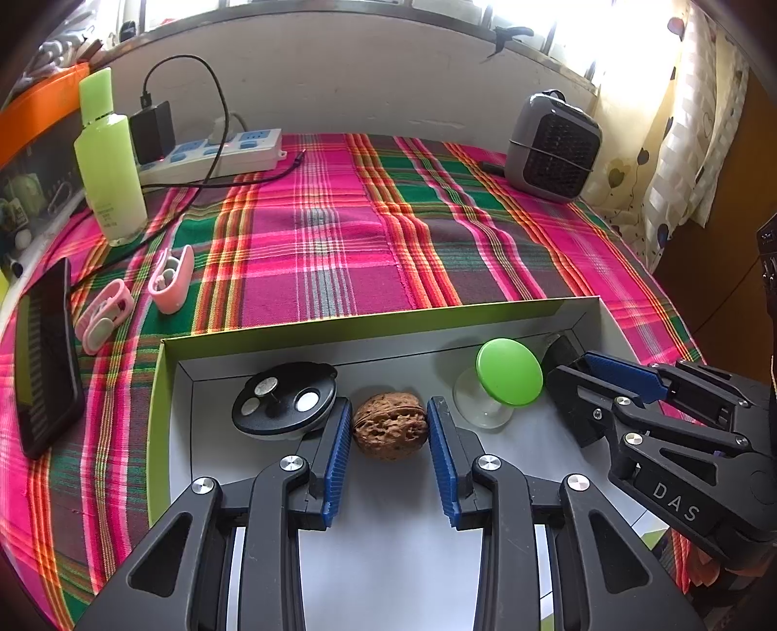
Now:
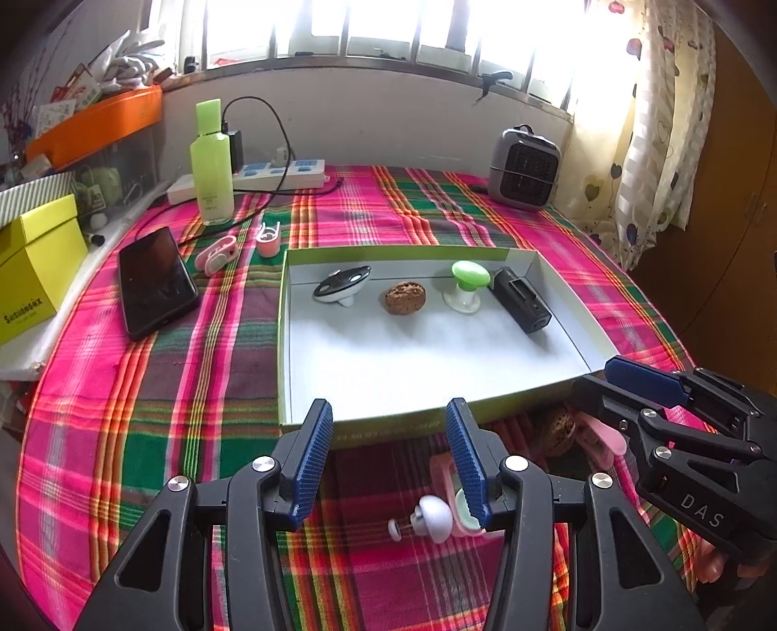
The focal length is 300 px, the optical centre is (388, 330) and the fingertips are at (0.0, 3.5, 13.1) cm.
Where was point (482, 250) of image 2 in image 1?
[521, 301]
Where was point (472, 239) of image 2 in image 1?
[494, 257]
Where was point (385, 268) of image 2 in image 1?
[360, 348]
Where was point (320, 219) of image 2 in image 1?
[257, 228]
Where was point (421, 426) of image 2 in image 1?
out of view
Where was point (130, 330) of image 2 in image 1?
[26, 447]
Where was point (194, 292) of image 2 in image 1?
[74, 391]
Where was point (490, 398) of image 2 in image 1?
out of view
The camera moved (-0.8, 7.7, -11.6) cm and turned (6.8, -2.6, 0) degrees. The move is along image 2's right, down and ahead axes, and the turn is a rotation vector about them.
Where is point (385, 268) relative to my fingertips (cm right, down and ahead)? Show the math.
In image 1: (360, 348)
Lens distortion: small
Corrected for the turn = (360, 348) rotated by (-6.8, 2.6, 0) degrees = (373, 384)
Parallax in y = 384 - 268 = 116 px
Pixels from centre = 384 - 330 = 54 px
Depth = (focal length · move down - pixels from centre · move ahead) / parallax = (300 · 7.7 - 54 · (-11.6)) / 116 = (2310 - (-626.4)) / 116 = 2936.4 / 116 = 25.3 cm
Right of the camera = (x - centre x) · depth / focal length = (385 - 388) · 25.3 / 300 = -0.3 cm
Down from the camera = (y - centre y) · depth / focal length = (268 - 330) · 25.3 / 300 = -5.2 cm
From the fingertips = (right, down, depth) - fingertips = (-0.3, -5.2, 25.3) - (0.0, 3.5, 13.1) = (-0.3, -8.7, 12.2) cm
If I closed now, would that point be between the fingertips? no
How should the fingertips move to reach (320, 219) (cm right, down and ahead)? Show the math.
In image 1: (257, 228)
Lens distortion: significant, but it mostly cancels in the depth
Corrected for the turn = (257, 228) rotated by (-6.8, 2.6, 0) degrees = (277, 268)
Parallax in y = 268 - 219 = 49 px
Pixels from centre = 268 - 330 = -62 px
Depth = (focal length · move down - pixels from centre · move ahead) / parallax = (300 · 7.7 - (-62) · (-11.6)) / 49 = (2310 - 719.2) / 49 = 1590.8 / 49 = 32.5 cm
Right of the camera ≈ -7.9 cm
Down from the camera ≈ -12.8 cm
From the fingertips = (right, down, depth) - fingertips = (-7.9, -12.8, 32.5) - (0.0, 3.5, 13.1) = (-7.9, -16.3, 19.4) cm
If I closed now, would that point be between the fingertips? no
